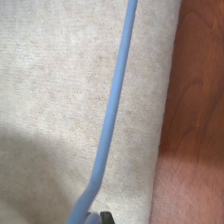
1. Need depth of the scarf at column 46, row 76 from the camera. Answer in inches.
Approximately 5.8 inches.
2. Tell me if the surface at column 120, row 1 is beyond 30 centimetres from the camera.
No.
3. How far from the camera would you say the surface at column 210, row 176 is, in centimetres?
Approximately 14.8 centimetres.
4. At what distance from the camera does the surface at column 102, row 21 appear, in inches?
Approximately 5.4 inches.
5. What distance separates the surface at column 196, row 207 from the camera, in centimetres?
Approximately 15.1 centimetres.
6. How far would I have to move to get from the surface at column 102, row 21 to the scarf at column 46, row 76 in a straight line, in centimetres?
Approximately 6.1 centimetres.
